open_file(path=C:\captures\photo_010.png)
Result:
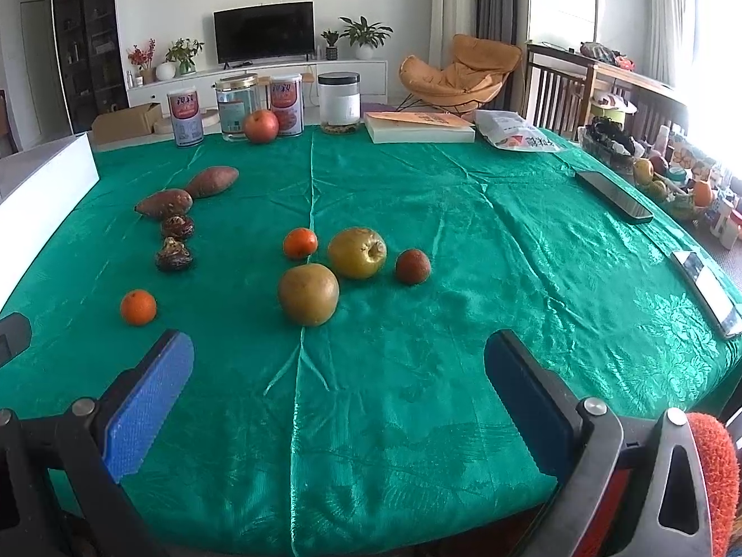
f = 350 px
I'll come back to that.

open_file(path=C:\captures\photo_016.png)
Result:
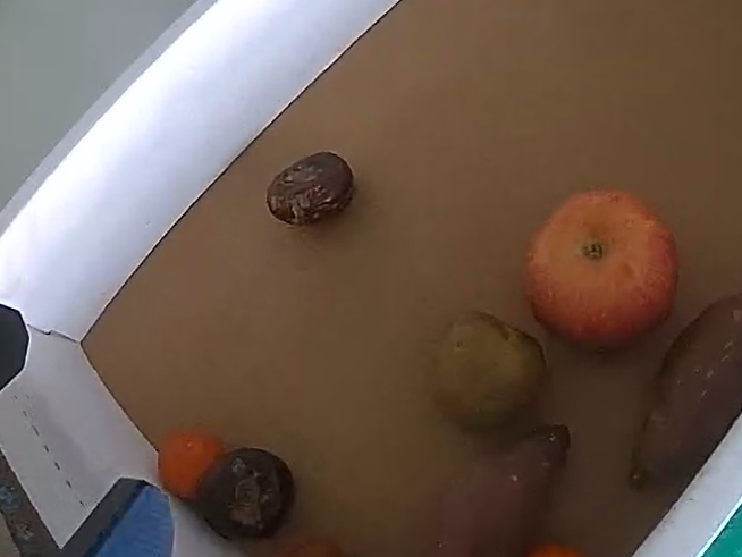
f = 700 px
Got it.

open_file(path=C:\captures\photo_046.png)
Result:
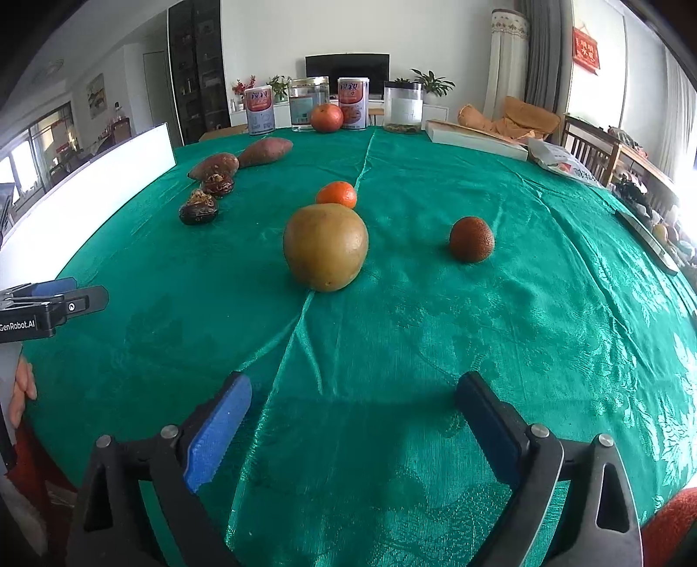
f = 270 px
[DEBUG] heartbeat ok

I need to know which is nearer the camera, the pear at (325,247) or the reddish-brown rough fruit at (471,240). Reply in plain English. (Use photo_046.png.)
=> When the pear at (325,247) and the reddish-brown rough fruit at (471,240) are compared by distance to the camera, the closer is the pear.
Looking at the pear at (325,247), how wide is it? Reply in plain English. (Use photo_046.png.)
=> The physical width of the pear at (325,247) comes out to 4.4cm.
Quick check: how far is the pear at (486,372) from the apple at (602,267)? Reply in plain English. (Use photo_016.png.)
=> The direct distance between the pear at (486,372) and the apple at (602,267) works out to 6.8cm.
